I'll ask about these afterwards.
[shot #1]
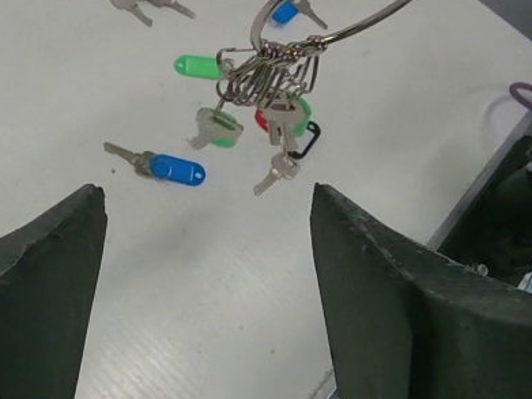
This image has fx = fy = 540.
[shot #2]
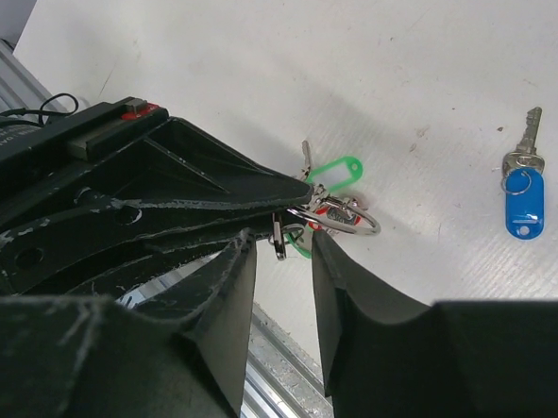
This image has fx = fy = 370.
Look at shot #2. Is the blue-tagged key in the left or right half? right
